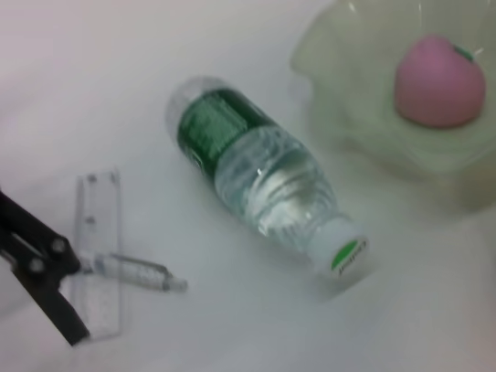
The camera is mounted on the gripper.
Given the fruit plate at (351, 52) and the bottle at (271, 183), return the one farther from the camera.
The more distant is the fruit plate.
